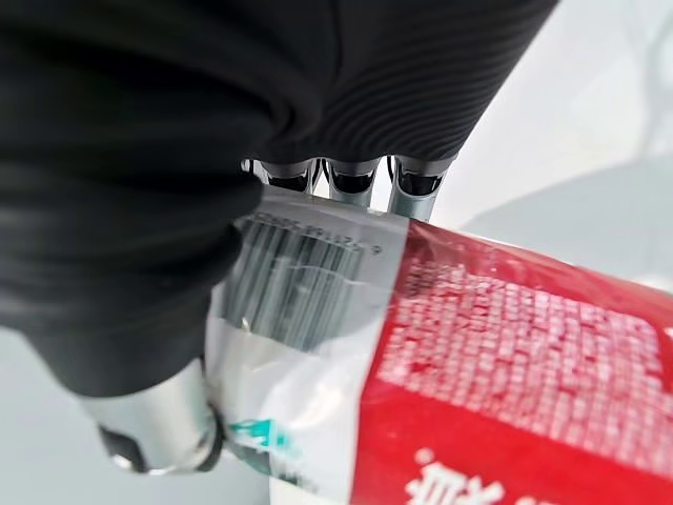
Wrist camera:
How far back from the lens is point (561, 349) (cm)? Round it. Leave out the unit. 6
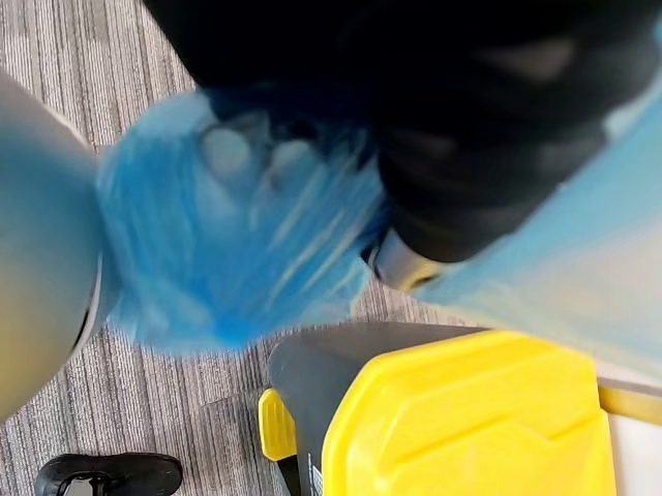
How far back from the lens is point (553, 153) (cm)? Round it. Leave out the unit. 6
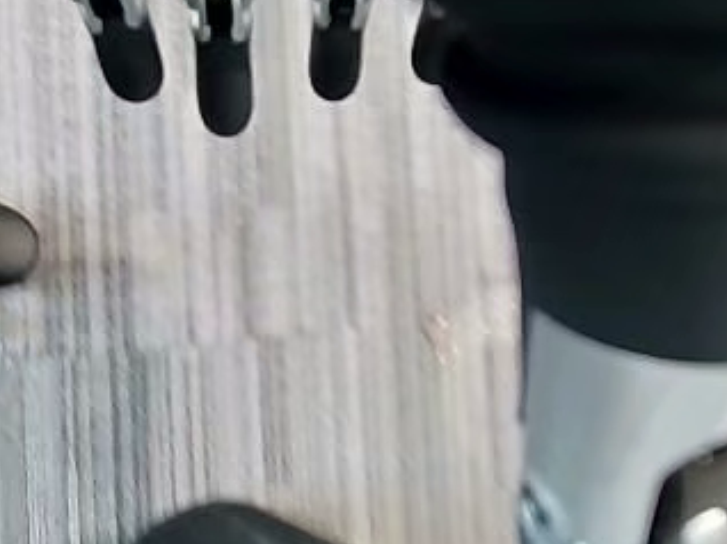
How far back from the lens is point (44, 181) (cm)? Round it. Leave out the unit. 48
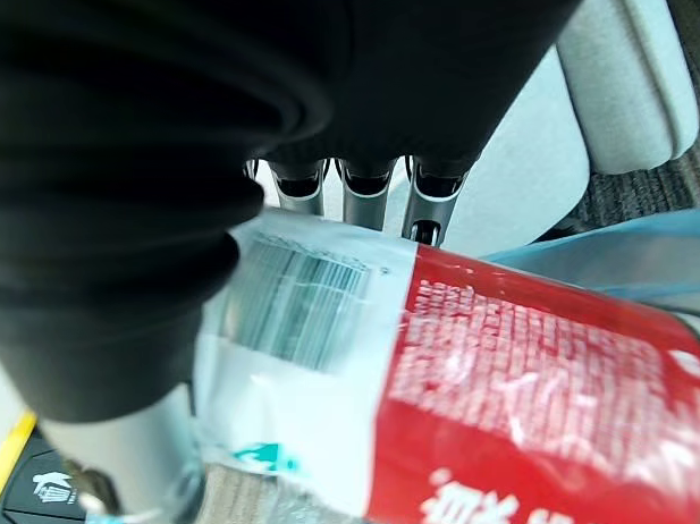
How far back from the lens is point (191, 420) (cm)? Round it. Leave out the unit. 7
